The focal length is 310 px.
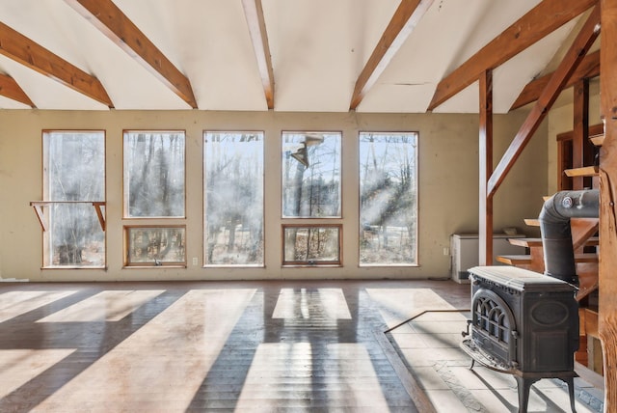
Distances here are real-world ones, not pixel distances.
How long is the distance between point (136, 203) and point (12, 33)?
8.24 ft

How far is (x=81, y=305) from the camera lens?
3.84 metres

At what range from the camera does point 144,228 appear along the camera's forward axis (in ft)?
16.4

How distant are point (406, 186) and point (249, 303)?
3093 mm

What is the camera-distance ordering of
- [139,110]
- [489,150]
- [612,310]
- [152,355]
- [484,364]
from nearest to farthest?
[612,310] < [484,364] < [152,355] < [489,150] < [139,110]

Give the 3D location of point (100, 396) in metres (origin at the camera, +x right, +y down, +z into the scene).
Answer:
(-1.39, 1.27, 2.09)

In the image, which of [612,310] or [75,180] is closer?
[612,310]

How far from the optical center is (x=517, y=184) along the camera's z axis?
5164 millimetres

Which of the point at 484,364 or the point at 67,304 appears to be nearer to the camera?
the point at 484,364

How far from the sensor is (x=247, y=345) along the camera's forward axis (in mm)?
2775

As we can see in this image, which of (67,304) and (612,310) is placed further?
(67,304)

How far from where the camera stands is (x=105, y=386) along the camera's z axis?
220 centimetres

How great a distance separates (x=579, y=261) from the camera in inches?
102

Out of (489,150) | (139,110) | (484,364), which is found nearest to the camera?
(484,364)

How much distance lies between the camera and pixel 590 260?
2.56 metres

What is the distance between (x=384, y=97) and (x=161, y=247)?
422cm

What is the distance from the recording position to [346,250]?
5.07 meters

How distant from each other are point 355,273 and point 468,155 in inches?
105

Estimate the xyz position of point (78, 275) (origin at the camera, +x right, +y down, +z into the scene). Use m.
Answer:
(-3.63, 1.09, 4.94)

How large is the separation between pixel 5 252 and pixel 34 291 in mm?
1112

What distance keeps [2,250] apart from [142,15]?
430 cm

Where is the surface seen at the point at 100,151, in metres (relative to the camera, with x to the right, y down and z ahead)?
(-3.30, -0.87, 4.97)

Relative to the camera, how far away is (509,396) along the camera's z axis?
2.07m
